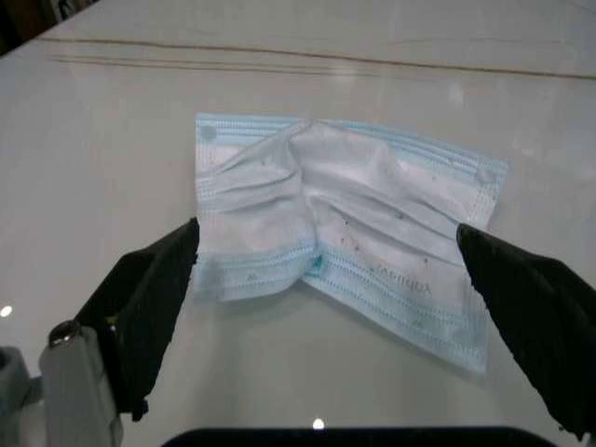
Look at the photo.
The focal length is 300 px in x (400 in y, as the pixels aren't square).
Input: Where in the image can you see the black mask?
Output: I can't spot any black mask.
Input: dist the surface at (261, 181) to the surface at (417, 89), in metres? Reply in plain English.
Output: approx 0.144 meters
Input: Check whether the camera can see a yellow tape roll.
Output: No
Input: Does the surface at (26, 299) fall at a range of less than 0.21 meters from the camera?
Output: Yes
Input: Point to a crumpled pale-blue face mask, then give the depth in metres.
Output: (345, 232), 0.144 meters
